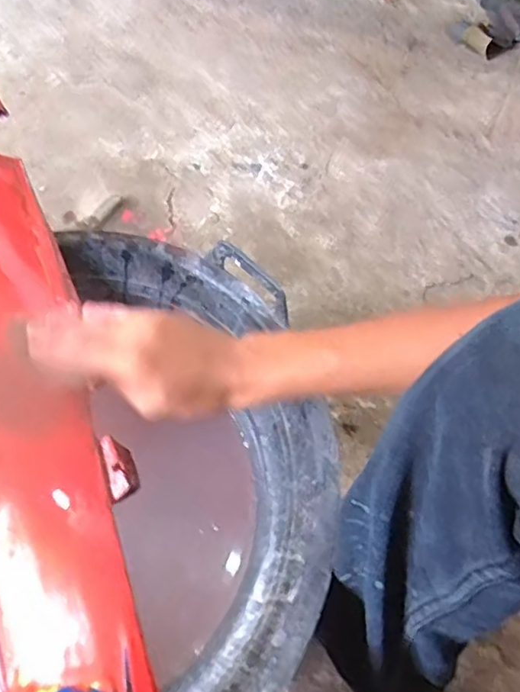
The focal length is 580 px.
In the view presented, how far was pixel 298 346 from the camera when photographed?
42.9 cm

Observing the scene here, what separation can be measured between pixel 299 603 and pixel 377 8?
1261 mm

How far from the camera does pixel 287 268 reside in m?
0.85

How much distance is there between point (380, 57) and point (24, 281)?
0.95 meters

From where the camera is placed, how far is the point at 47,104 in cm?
102.0

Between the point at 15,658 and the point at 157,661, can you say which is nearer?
the point at 15,658

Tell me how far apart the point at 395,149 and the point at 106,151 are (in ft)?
1.68

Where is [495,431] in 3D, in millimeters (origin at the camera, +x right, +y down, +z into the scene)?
(92, 32, 228)

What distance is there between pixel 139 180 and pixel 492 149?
640 mm

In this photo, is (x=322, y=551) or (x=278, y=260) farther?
(x=278, y=260)

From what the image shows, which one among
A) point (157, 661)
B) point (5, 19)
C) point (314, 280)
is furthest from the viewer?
point (5, 19)

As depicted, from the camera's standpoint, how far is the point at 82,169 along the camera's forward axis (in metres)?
0.93

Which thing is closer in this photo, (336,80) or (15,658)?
(15,658)

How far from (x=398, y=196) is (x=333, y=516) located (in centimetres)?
61.5

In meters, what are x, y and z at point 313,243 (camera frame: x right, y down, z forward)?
(0.083, -0.161, 0.872)

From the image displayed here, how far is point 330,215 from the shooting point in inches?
35.49

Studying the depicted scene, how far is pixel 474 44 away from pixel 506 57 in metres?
0.08

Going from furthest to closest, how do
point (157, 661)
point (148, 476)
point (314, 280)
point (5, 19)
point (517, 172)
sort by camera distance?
1. point (5, 19)
2. point (517, 172)
3. point (314, 280)
4. point (148, 476)
5. point (157, 661)

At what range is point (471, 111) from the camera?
3.489 feet

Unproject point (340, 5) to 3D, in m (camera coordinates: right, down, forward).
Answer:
(0.186, -0.782, 1.221)

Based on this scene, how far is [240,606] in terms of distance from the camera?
1.812 ft

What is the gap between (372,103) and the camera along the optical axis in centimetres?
103.4

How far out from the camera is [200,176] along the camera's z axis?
93.5cm
